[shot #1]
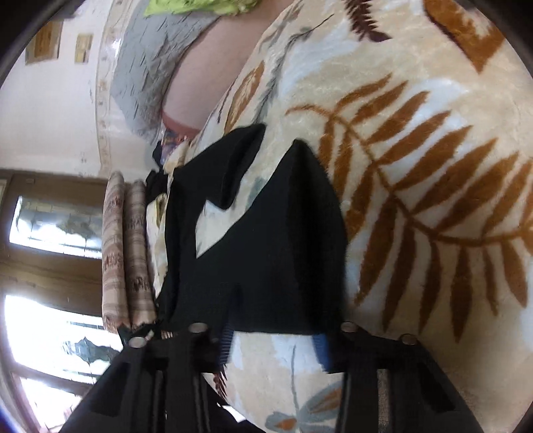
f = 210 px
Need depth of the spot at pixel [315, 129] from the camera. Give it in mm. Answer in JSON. {"estimate_mm": 127}
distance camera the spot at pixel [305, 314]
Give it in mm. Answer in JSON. {"estimate_mm": 107}
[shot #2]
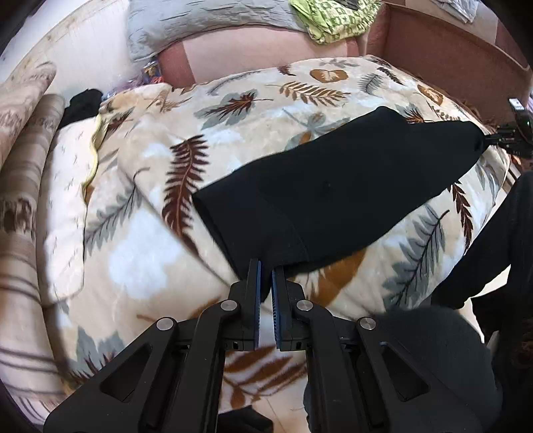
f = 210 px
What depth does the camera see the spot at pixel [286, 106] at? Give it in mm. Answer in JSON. {"estimate_mm": 327}
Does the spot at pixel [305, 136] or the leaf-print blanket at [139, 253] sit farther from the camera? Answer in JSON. {"estimate": "spot at pixel [305, 136]"}
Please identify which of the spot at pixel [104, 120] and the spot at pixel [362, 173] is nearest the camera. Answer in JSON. {"estimate": "spot at pixel [362, 173]"}
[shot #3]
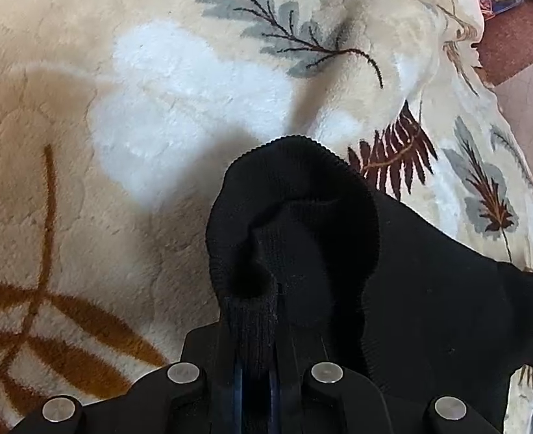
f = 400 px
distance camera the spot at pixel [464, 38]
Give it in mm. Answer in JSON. {"estimate_mm": 444}
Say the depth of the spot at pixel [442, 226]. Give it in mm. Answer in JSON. {"estimate_mm": 262}
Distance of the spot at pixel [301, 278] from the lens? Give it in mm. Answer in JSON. {"estimate_mm": 137}
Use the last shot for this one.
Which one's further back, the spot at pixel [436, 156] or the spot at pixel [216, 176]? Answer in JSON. {"estimate": "spot at pixel [436, 156]"}
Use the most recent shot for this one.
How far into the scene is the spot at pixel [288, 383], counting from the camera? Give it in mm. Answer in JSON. {"estimate_mm": 80}
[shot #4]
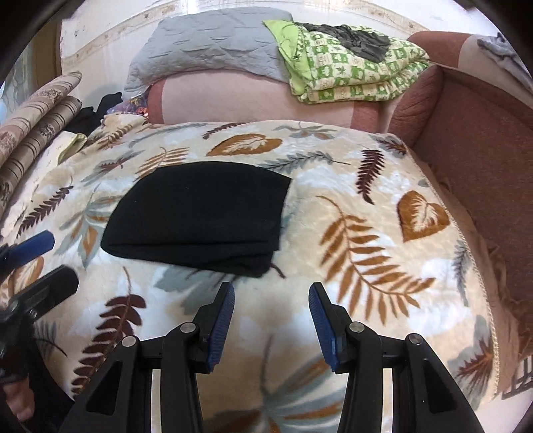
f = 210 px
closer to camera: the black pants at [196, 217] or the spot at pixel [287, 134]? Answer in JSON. {"estimate": "black pants at [196, 217]"}
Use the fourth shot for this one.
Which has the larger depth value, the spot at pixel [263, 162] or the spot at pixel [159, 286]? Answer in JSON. {"estimate": "spot at pixel [263, 162]"}
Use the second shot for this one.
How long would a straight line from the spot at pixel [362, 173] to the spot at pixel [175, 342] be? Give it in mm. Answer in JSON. {"estimate_mm": 212}
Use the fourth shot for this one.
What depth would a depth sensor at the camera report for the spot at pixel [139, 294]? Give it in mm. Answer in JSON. {"estimate_mm": 157}
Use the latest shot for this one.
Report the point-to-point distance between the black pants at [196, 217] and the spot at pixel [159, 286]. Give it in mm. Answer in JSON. {"estimate_mm": 75}
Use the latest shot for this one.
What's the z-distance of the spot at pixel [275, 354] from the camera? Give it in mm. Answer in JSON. {"estimate_mm": 143}
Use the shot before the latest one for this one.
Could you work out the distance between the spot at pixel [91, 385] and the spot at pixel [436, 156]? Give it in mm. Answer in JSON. {"estimate_mm": 275}
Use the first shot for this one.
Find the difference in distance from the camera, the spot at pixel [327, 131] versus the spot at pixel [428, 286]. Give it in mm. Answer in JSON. {"estimate_mm": 50}
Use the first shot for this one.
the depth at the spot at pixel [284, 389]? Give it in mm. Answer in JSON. {"estimate_mm": 129}
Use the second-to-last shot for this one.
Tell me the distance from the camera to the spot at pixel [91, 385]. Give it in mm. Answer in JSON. {"estimate_mm": 105}
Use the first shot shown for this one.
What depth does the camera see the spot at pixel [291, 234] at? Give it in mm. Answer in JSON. {"estimate_mm": 127}
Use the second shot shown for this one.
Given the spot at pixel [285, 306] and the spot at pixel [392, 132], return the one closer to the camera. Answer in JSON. {"estimate": "spot at pixel [285, 306]"}
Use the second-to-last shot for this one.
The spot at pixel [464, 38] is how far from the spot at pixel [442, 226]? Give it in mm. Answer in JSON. {"estimate_mm": 331}
